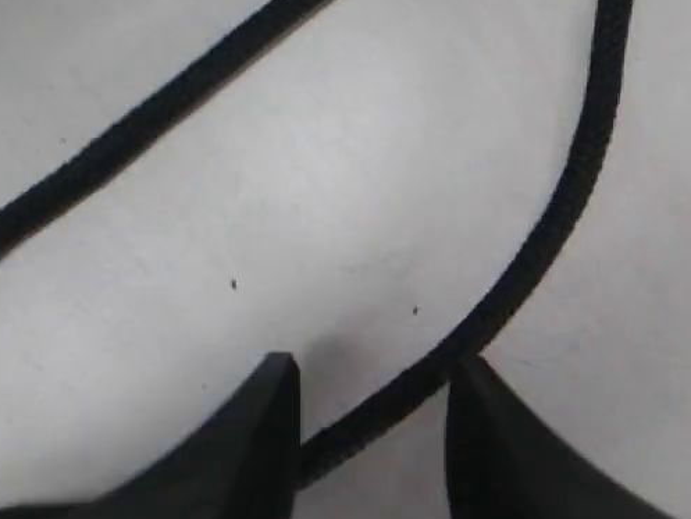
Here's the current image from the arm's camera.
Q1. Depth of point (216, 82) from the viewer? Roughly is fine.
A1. ~143mm

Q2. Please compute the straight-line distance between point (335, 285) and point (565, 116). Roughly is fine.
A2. ~62mm

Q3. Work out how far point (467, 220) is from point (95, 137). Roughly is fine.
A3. ~79mm

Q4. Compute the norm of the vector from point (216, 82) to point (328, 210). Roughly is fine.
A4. ~36mm

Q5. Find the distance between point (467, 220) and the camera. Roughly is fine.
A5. ~144mm

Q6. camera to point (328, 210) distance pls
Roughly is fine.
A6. ~142mm

